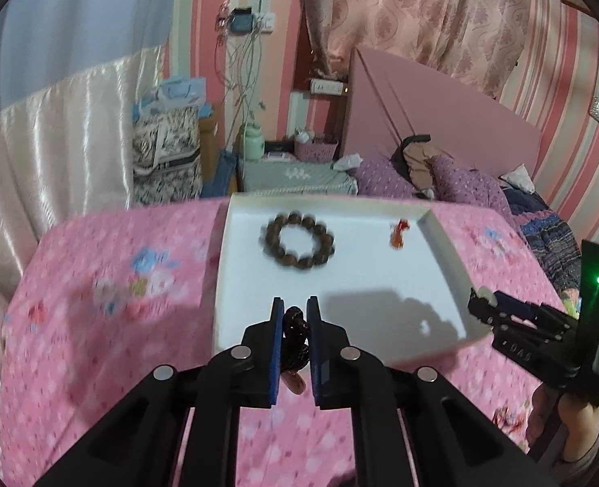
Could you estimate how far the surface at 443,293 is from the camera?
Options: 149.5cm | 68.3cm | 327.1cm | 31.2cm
31.2cm

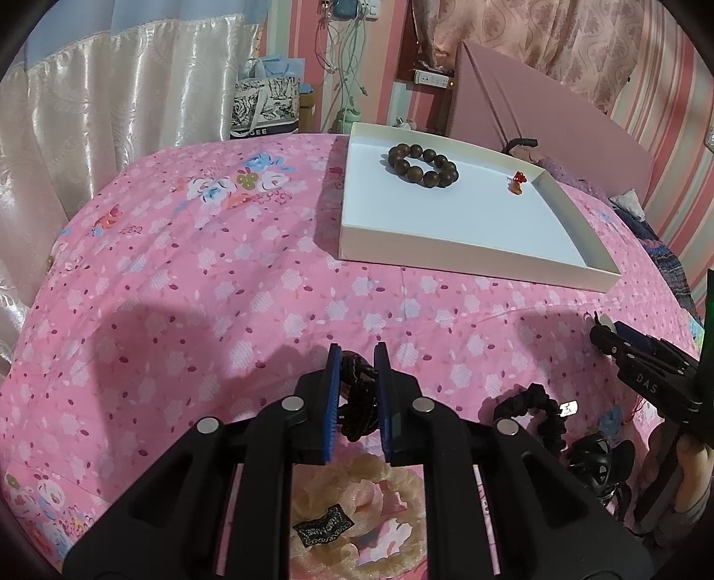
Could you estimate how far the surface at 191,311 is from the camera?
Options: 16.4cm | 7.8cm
16.4cm

